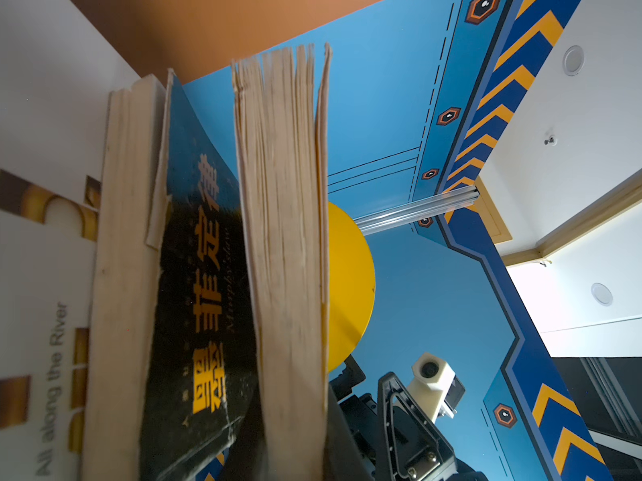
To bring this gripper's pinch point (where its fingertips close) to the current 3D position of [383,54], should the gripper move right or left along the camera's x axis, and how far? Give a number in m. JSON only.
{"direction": "right", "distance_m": 0.104}

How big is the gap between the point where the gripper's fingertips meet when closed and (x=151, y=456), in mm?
45

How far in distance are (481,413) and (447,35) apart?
0.75 meters

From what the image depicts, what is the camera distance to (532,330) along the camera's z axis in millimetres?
743

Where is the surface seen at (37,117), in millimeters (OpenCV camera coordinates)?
(-91, -37, 76)

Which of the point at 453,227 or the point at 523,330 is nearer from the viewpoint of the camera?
the point at 523,330

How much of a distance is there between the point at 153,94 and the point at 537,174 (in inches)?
103.66

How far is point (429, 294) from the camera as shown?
0.81 m

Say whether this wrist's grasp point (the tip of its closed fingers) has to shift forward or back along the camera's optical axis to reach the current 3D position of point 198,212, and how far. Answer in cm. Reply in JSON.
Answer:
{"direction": "forward", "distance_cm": 3.0}

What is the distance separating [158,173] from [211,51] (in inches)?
13.54

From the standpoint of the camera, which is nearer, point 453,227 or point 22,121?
point 22,121

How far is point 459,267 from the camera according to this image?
82.2cm

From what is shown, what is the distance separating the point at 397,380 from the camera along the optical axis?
0.23 m

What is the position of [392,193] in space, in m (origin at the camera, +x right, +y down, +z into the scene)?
(0.198, -0.128, 0.795)

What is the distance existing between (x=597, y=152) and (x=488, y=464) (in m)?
1.81

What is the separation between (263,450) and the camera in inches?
2.58

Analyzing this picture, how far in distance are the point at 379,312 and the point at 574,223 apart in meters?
1.89

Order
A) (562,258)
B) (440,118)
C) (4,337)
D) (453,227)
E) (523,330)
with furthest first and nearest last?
(562,258) > (453,227) > (523,330) > (440,118) > (4,337)

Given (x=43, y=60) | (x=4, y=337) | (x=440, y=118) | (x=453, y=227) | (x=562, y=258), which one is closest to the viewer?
(x=4, y=337)

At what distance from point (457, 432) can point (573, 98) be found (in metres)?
1.96

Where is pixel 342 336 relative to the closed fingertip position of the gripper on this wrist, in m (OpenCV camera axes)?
(0.030, 0.038, 0.176)

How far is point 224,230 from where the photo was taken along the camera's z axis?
158 millimetres

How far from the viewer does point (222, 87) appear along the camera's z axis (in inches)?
15.54

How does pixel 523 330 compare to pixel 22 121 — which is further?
pixel 523 330

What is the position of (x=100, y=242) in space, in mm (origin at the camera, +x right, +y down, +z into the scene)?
(-80, 1, 90)

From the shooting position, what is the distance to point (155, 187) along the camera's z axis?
0.320 ft

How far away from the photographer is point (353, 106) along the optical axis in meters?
0.49
